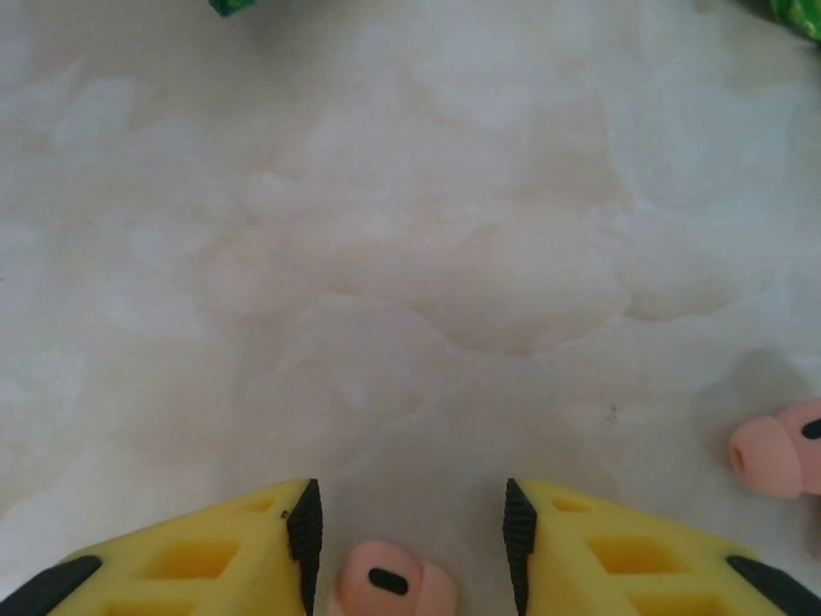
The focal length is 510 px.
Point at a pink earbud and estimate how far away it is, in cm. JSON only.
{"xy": [774, 449], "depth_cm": 8.2}
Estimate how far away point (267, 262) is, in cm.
10.5
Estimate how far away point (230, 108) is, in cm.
10.9
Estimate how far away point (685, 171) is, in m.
0.098
